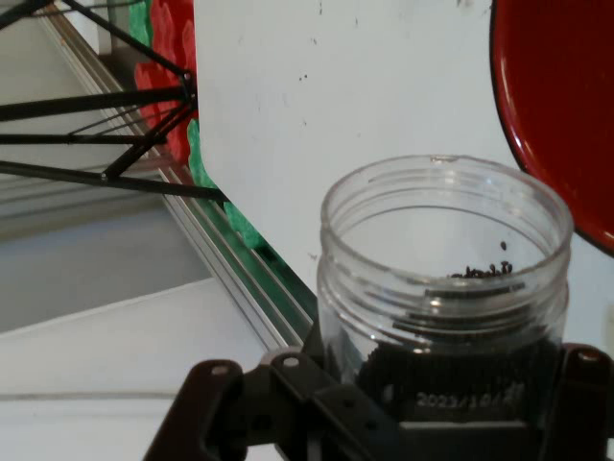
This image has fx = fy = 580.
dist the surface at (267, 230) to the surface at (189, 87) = 347 millimeters
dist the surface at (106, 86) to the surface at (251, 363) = 981 millimeters
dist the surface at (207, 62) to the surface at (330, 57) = 277 millimeters
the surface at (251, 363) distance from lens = 767 millimeters
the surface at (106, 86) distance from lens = 1467 millimeters
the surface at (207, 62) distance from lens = 681 millimeters
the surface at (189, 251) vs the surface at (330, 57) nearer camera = the surface at (330, 57)
